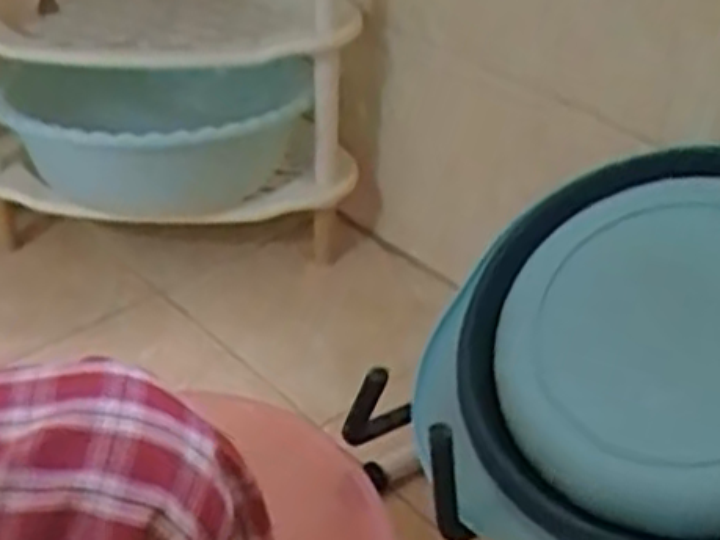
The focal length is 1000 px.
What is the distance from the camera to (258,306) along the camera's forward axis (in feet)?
3.914

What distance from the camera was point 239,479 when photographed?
431 millimetres

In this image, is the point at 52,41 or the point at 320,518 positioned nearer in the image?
the point at 320,518

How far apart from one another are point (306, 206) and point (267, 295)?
0.118 metres

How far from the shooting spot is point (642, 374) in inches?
30.06

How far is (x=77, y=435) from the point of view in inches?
15.05

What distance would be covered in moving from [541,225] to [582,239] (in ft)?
0.149

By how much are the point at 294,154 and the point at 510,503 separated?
2.007 ft

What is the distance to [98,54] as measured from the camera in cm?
106.0

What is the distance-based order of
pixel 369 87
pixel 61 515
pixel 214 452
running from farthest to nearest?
pixel 369 87
pixel 214 452
pixel 61 515

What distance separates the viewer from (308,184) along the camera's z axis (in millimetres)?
1176

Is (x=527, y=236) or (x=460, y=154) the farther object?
(x=460, y=154)

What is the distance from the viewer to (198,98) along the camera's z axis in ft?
4.167

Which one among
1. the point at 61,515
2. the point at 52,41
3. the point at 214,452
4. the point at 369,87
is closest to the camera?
the point at 61,515

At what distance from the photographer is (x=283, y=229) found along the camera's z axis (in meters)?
1.247

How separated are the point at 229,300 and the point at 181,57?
0.969ft

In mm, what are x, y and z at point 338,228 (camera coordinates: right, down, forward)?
(-28, -53, 1262)

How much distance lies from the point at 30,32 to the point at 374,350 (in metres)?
0.523

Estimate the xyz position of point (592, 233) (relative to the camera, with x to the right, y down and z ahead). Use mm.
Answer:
(189, -30, 823)

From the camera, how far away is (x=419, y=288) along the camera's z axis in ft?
3.933

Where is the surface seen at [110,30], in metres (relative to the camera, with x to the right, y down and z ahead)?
(-0.277, -0.265, 1.099)

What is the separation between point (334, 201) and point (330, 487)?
473 millimetres

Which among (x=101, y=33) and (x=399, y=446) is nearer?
(x=399, y=446)
